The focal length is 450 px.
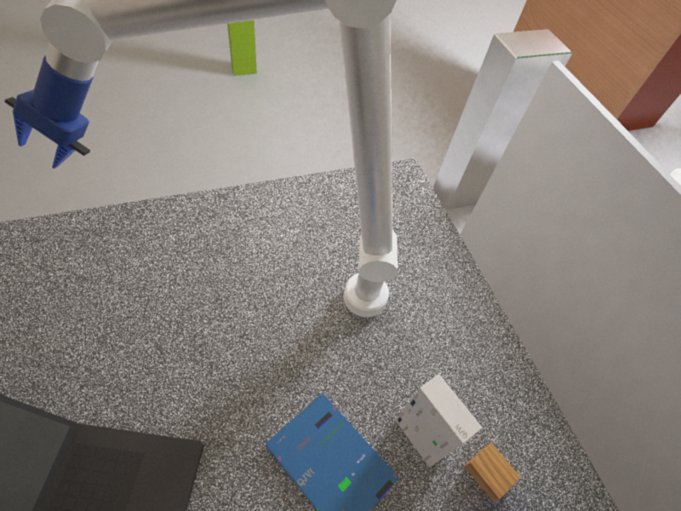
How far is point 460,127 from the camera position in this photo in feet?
5.76

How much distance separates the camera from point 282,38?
262.5cm

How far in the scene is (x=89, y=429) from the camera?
750 mm

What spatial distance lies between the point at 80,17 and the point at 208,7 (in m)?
0.16

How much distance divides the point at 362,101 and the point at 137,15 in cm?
26.9

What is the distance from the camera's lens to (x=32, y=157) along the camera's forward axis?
189.9 cm

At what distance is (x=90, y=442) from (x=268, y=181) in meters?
0.67

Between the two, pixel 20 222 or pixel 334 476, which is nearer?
pixel 334 476

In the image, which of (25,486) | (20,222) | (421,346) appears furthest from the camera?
(20,222)

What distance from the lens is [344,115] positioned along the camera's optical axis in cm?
228.3

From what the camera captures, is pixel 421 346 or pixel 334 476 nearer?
pixel 334 476

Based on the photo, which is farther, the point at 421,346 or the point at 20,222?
the point at 20,222

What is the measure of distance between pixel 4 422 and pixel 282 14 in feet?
2.24

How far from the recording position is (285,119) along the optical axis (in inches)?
87.23

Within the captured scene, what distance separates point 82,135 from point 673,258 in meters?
1.11

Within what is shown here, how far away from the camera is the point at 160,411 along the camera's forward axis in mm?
790

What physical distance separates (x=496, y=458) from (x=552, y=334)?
0.66 metres

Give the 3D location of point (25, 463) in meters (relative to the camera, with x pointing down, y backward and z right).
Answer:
(0.312, -0.673, -0.472)

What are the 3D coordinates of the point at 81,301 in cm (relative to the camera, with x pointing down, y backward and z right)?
(9.2, -89.2, -51.6)

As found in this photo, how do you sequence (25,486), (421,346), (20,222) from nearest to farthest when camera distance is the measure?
(25,486), (421,346), (20,222)

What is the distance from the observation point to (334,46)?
2.64m

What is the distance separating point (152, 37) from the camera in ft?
8.19

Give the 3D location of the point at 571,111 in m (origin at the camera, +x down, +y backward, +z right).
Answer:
(-0.353, -1.097, 0.566)
